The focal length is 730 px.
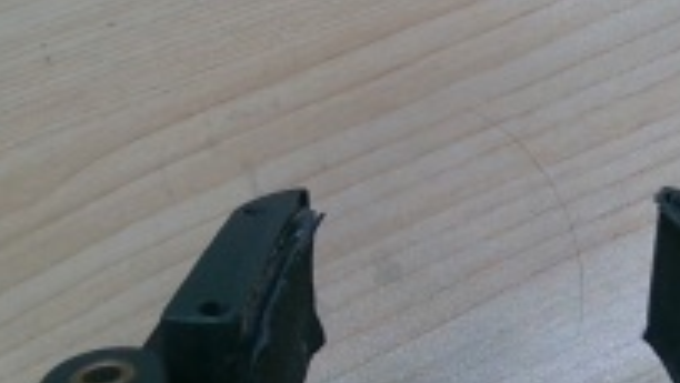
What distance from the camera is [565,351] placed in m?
0.13

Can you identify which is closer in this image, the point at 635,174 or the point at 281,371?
the point at 281,371

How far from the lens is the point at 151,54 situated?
196mm

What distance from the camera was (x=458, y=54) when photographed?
17.6 centimetres

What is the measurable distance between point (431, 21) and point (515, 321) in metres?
0.08

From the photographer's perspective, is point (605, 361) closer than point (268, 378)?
No

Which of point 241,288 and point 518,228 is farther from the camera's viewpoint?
point 518,228

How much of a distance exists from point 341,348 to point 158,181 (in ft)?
0.20

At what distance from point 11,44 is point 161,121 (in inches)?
2.26

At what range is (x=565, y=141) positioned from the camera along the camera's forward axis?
15.8 centimetres

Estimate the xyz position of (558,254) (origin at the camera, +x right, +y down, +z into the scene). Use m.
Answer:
(0.045, 0.013, 0.144)

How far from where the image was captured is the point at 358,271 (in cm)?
15.2

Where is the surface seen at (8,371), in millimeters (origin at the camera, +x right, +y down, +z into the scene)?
(-68, 37, 156)

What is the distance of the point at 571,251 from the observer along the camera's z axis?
0.14m

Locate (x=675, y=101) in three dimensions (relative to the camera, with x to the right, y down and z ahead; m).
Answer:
(0.076, -0.020, 0.158)

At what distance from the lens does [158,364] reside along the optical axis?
70mm

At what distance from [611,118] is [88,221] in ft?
0.40

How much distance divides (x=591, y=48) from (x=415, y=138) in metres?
0.05

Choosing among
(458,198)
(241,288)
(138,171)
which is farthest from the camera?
(138,171)

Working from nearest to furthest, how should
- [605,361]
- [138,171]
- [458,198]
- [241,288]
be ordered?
[241,288]
[605,361]
[458,198]
[138,171]

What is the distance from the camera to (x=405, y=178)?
0.16m

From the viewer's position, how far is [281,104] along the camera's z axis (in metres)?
0.18

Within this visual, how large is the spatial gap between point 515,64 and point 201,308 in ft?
0.39
